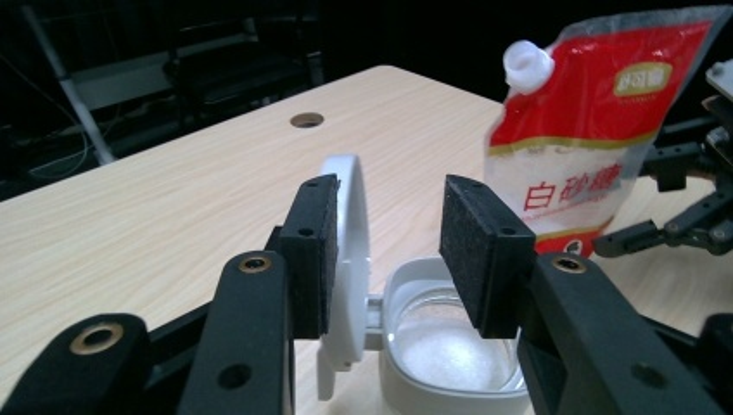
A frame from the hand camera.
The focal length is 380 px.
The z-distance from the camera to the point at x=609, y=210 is 0.280 meters.
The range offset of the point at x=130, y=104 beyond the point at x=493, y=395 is 1.682 meters.
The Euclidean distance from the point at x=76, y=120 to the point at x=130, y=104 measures 0.287 meters.
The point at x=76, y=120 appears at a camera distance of 1.593 meters.
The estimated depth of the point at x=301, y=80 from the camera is 1.296 meters.
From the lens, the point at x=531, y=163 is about 0.227 meters away.
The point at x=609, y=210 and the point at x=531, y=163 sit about 0.102 meters from each other.
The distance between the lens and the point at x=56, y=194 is 0.423 meters.
